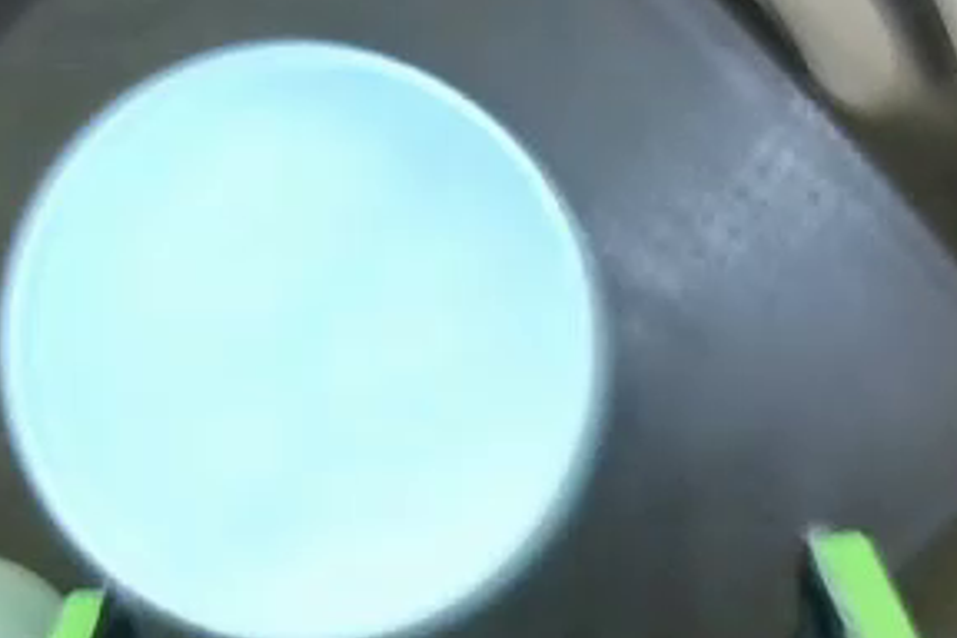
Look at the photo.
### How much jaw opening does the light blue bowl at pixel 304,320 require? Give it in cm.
11.4 cm

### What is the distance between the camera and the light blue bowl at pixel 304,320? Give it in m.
0.218 m

